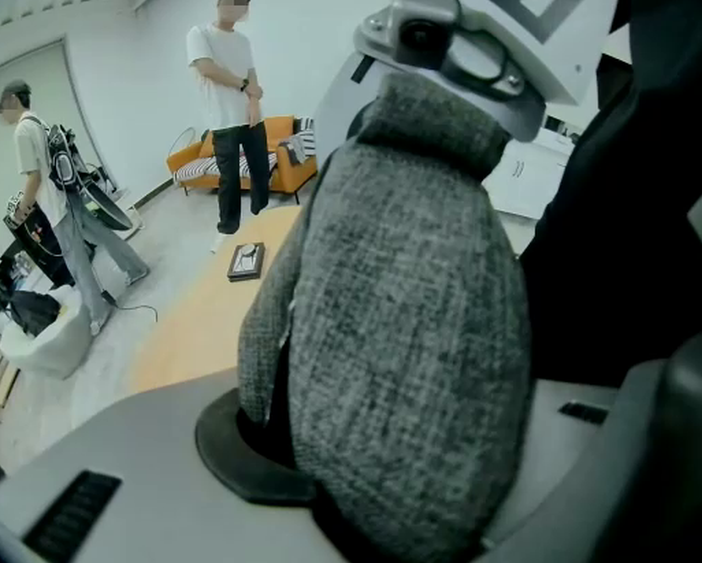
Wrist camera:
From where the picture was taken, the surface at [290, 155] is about 1.4 metres away.
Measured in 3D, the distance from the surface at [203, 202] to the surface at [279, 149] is 1.2 metres.
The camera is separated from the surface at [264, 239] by 0.8 metres.
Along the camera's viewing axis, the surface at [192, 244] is 1.5 metres out.
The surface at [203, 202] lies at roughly 1.9 metres from the camera.
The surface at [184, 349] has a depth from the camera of 0.5 metres.
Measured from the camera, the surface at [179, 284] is 1.2 metres away.
